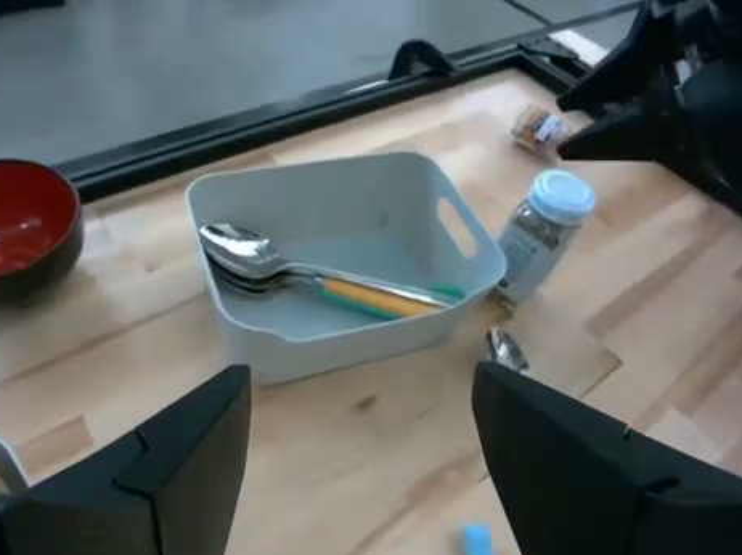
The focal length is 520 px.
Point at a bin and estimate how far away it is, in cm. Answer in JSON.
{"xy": [336, 339], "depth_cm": 32.7}
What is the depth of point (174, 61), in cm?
229.5
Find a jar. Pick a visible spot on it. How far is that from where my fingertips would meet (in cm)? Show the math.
Where the fingertips would meet: pixel (364, 384), depth ≈ 11.0 cm
Jar: pixel (543, 233), depth ≈ 37.0 cm
Forward = object depth − fingertip depth = 37.0 − 11.0 = 26.0 cm
Right of the fingertips ≈ 15.2 cm
Down from the fingertips ≈ -6.2 cm
Straight-line distance = √(forward² + right² + down²) = √(26.0² + 15.2² + (-6.2)²) = 30.7 cm
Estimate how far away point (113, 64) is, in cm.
222.8
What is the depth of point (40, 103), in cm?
201.1
